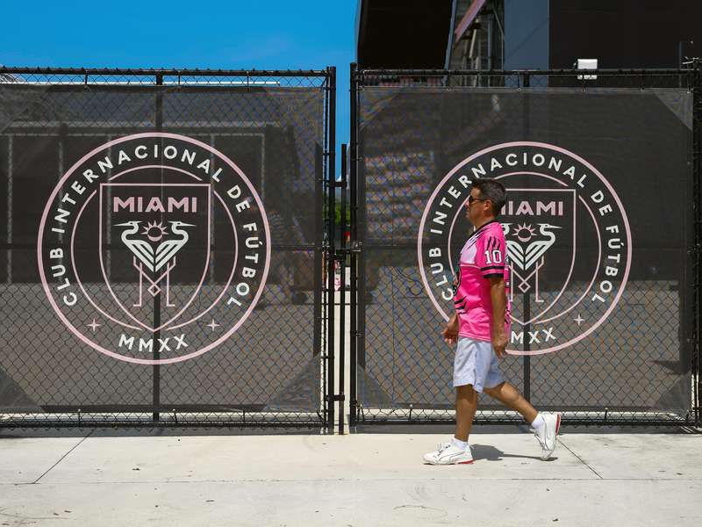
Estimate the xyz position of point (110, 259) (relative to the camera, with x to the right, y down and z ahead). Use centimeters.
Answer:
(-175, -3, 644)

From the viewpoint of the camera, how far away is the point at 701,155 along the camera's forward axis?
22.2 ft

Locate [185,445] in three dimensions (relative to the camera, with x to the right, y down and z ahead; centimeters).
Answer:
(-117, 129, 626)

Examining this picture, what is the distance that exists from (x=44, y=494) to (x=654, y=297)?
4.43 metres

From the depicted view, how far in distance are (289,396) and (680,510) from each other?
111 inches

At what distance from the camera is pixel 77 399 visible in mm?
6452

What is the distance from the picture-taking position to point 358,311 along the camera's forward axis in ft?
21.3

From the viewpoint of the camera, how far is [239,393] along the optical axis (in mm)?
6469

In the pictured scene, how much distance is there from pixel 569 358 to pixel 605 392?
1.32 feet

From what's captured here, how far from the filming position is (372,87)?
649cm

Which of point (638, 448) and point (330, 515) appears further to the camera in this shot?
point (638, 448)

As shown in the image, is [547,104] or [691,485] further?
[547,104]

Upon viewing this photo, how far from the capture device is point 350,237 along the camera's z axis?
21.3ft

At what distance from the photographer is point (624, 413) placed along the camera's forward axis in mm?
7033

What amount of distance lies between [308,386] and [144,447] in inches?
48.6

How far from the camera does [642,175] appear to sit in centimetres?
671

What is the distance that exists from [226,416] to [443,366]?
66.3 inches

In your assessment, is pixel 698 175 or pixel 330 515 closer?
pixel 330 515

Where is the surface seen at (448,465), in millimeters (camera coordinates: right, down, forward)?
(631, 1304, 5733)

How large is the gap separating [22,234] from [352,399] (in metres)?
2.70

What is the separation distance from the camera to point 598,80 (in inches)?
494
